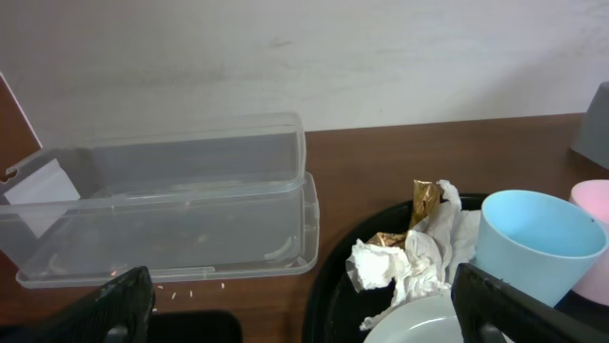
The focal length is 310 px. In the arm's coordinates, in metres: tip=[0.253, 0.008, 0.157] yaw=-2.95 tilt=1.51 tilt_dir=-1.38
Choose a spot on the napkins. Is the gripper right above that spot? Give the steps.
Napkins: pixel (410, 263)
Going straight down, the gripper lands: below the picture
Error right in the picture ≈ 0.084 m
Error up in the picture ≈ 0.128 m
Picture right, in the arm's axes = (cos(yaw), sin(yaw)) = (cos(-2.95), sin(-2.95)) = (-0.982, -0.190)
Picture up, in the arm's axes = (-sin(yaw), cos(yaw)) = (0.190, -0.982)
Move = error right × picture right + error up × picture up = 0.084 × (-0.982, -0.190) + 0.128 × (0.190, -0.982) = (-0.058, -0.142) m
Goal = tip + move = (0.253, 0.008) + (-0.058, -0.142) = (0.195, -0.134) m
Length of the move = √((-0.058)² + (-0.142)²) = 0.153 m
Lined up (within 0.02 m)? 0.153 ≥ 0.02, so no
